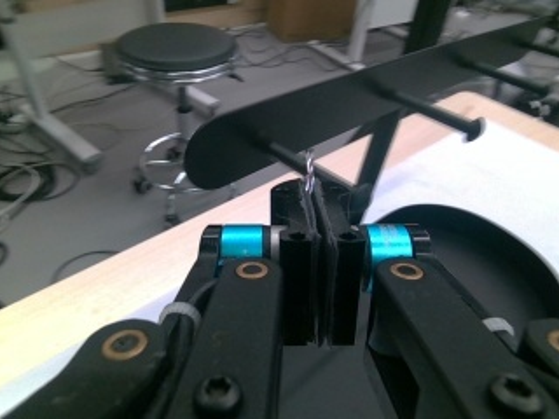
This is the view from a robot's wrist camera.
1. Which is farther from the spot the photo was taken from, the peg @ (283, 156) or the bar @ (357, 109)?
I think the bar.
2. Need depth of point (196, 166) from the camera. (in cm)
Around 11.6cm.
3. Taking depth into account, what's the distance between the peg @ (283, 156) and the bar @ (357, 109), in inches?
I'd say 1.8in.
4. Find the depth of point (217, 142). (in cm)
Maybe 11.6cm.
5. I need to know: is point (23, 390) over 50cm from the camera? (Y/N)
N.
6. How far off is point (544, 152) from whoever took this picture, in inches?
19.0in.
